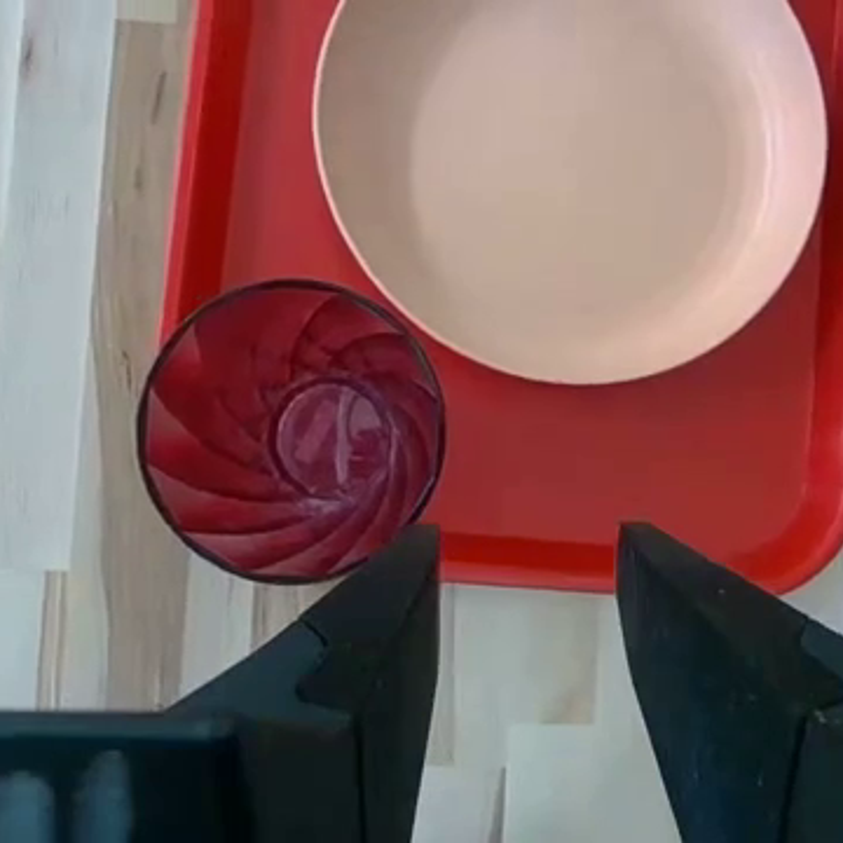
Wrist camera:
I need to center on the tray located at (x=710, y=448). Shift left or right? Right.
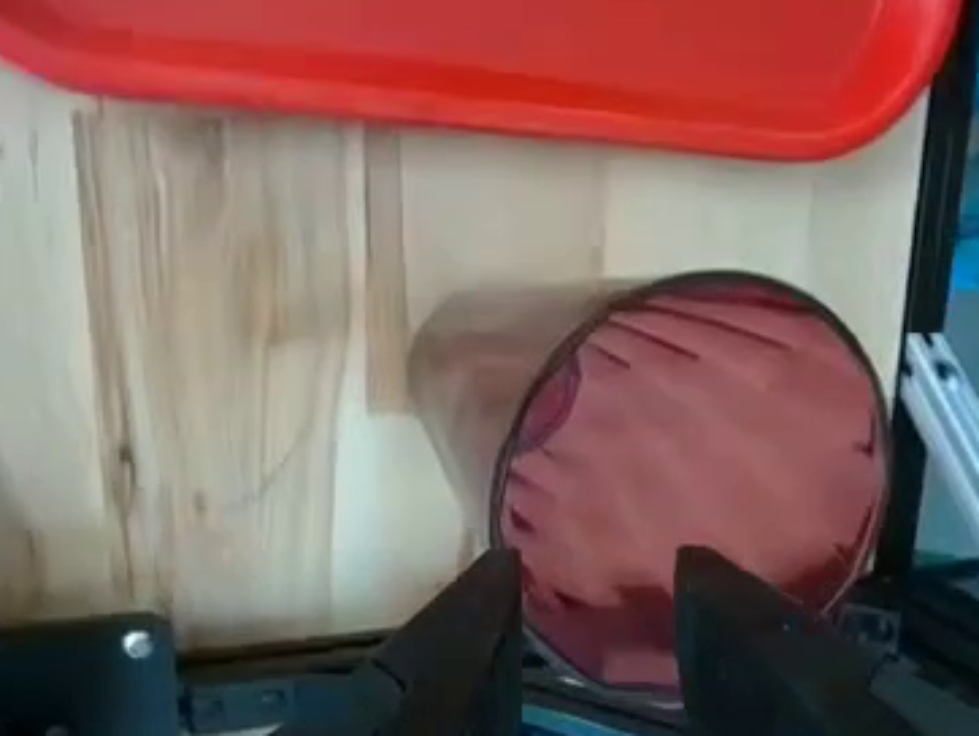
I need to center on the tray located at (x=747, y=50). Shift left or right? Right.
